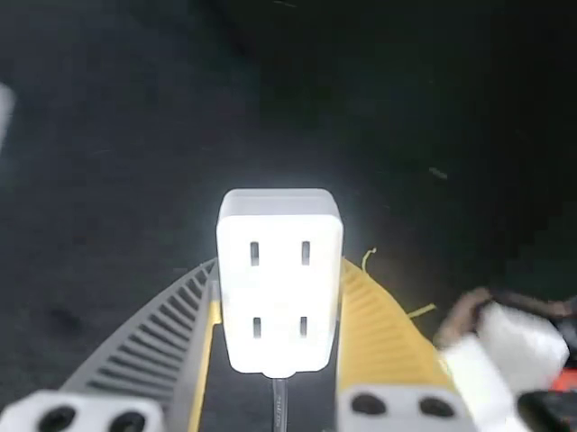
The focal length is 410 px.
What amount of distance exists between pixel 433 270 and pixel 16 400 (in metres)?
0.252

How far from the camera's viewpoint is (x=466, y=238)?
8.57 inches

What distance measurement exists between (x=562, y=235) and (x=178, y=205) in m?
0.203

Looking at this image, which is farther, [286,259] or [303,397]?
[303,397]

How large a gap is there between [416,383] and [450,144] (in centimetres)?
13.9

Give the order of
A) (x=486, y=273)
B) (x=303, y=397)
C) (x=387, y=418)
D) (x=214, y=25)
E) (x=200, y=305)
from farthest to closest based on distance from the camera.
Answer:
1. (x=303, y=397)
2. (x=486, y=273)
3. (x=214, y=25)
4. (x=200, y=305)
5. (x=387, y=418)

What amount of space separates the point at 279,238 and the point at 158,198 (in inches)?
3.82

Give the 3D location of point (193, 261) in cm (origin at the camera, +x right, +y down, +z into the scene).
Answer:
(-4.2, 2.6, 20.6)

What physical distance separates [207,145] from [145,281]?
8.0cm

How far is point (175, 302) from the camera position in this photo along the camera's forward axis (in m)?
0.103

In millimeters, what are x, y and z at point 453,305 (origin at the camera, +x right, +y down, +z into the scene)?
(103, 56, 241)

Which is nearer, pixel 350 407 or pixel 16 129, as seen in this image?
pixel 350 407

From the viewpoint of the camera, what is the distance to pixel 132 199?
0.612 ft

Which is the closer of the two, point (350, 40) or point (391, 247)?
point (350, 40)

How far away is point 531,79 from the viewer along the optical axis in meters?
0.178

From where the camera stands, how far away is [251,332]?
0.400 feet

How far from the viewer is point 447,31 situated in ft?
0.541

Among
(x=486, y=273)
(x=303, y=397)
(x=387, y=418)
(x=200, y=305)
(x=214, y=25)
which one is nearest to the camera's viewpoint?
(x=387, y=418)

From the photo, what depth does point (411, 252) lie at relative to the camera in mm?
219

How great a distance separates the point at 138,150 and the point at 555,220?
0.700 feet

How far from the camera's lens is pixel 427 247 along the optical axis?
0.715 feet

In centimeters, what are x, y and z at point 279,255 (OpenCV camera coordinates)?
(0.0, 1.2, 11.1)

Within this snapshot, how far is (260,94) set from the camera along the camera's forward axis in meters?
0.170
